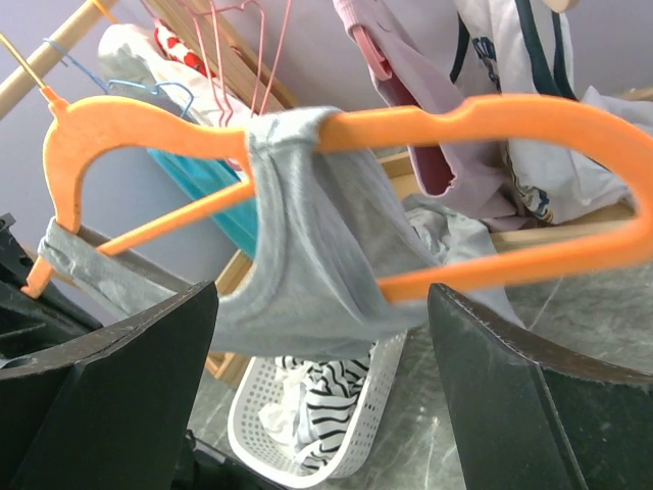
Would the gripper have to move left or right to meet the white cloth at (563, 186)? right
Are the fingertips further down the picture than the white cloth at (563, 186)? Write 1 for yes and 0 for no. 1
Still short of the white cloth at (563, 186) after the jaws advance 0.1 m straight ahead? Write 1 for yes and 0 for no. 1
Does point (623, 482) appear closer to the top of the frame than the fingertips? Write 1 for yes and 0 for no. 0
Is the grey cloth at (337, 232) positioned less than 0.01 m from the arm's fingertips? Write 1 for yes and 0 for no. 0
